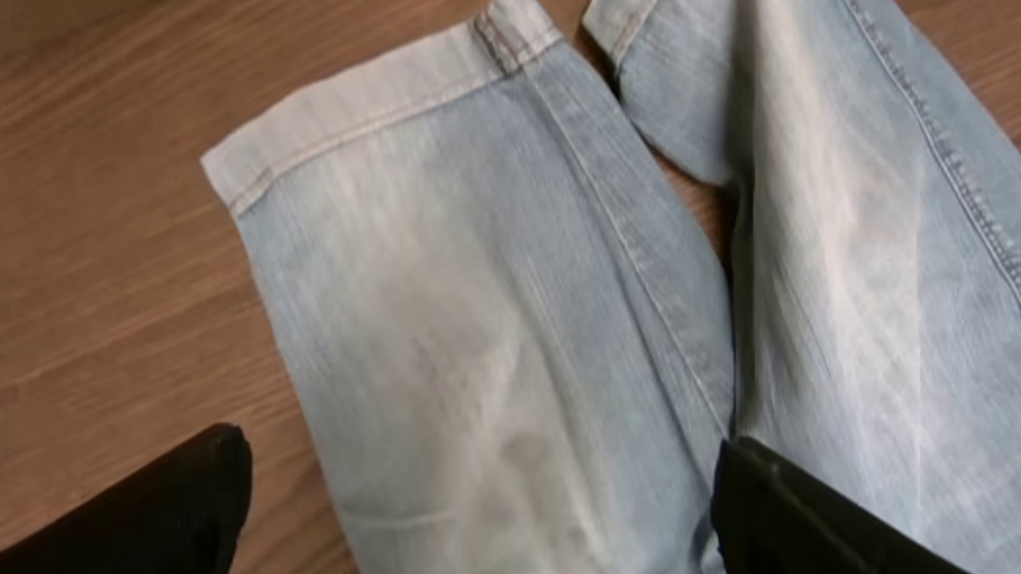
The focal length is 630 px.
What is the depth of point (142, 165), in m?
0.326
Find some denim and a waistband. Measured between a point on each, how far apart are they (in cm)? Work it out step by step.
Denim: at (530, 351), depth ≈ 31.3 cm
Waistband: at (461, 59), depth ≈ 33.4 cm
Offset in the image plane ≈ 15.6 cm
Depth offset = 33.4 - 31.3 = 2.1 cm
Distance = sqrt(offset in the image plane^2 + depth offset^2) = sqrt(15.6^2 + 2.1^2) = 15.7 cm
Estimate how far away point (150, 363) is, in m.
0.310
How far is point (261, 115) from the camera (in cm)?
33.0
